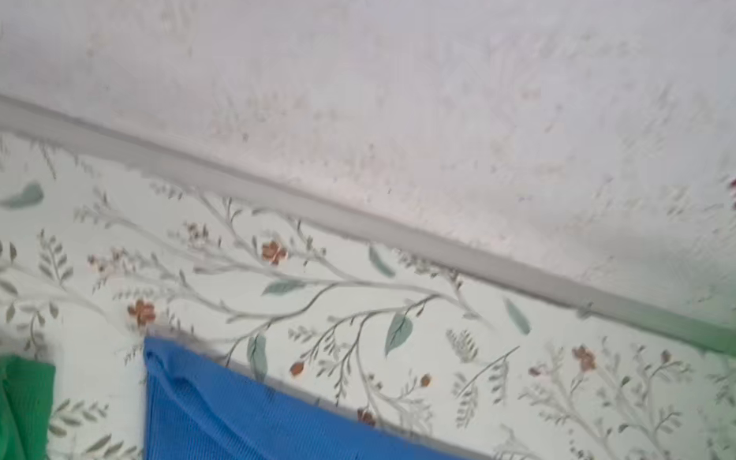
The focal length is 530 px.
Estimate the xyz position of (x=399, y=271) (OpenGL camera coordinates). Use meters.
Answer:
(0.017, -0.027, -0.374)

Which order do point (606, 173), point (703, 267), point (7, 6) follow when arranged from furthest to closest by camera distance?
point (703, 267) → point (606, 173) → point (7, 6)

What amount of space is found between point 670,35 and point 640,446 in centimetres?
24.8

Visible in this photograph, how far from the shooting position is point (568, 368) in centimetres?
41.0

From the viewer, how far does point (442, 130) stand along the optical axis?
1.156 feet

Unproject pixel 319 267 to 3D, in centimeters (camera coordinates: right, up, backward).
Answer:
(-3.3, -2.3, -34.3)

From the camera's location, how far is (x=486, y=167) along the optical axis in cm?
38.1

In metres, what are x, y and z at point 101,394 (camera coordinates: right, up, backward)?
(-0.135, -0.078, -0.240)

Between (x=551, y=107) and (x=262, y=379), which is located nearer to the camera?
(x=262, y=379)

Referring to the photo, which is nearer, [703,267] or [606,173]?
[606,173]

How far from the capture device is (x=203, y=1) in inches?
10.60

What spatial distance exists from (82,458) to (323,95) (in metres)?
0.228

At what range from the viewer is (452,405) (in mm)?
349

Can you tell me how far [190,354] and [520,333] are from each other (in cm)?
24.0

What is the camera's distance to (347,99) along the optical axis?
32.7cm

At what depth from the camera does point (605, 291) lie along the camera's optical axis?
0.479 meters

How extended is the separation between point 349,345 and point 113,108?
0.203 metres

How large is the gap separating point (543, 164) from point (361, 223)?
115 millimetres

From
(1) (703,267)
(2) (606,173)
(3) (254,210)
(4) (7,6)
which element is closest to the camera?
(4) (7,6)

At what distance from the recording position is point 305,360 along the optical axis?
310 millimetres

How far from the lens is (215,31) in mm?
283

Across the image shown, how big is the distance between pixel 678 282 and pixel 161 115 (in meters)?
0.422

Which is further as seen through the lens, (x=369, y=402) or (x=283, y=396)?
(x=369, y=402)
